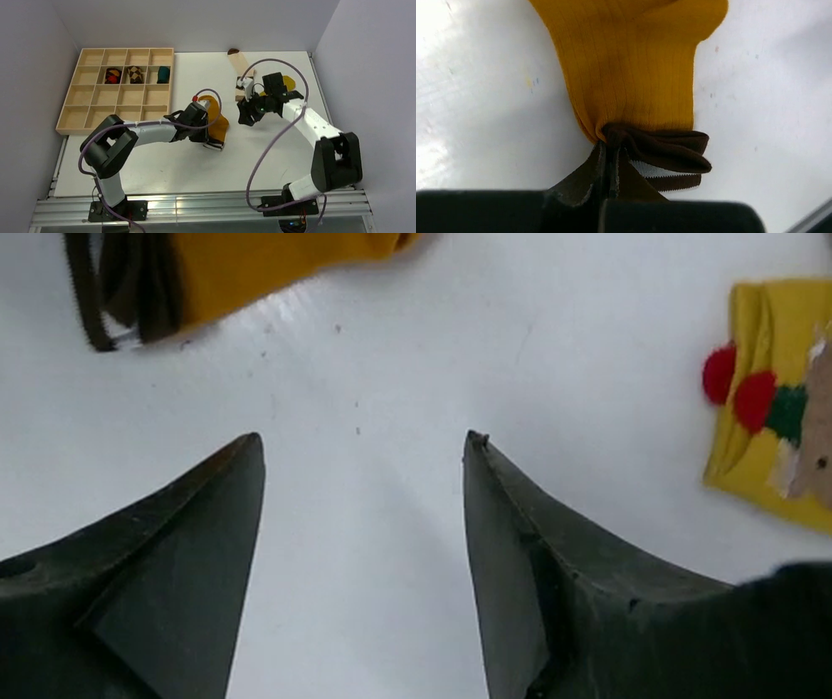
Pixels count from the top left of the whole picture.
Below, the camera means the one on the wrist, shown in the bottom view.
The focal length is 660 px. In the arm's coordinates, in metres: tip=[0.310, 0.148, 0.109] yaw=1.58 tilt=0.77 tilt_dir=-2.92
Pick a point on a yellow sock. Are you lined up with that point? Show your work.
Yellow sock: at (816, 417)
Where the gripper would land if it went straight down: (428, 386)
Offset right in the picture ≈ 0.127 m
Offset up in the picture ≈ -0.003 m
Picture right, in the arm's axes = (cos(yaw), sin(yaw)) = (cos(1.58), sin(1.58)) = (-0.009, 1.000)
Picture up, in the arm's axes = (-sin(yaw), cos(yaw)) = (-1.000, -0.009)
Move = offset right × picture right + offset up × picture up = 0.127 × (-0.009, 1.000) + (-0.003) × (-1.000, -0.009) = (0.002, 0.127) m
Target = tip + move = (0.310, 0.148) + (0.002, 0.127) = (0.312, 0.275) m
Distance to move = √(0.002² + 0.127²) = 0.127 m
Lined up (within 0.02 m)? 0.127 ≥ 0.02, so no
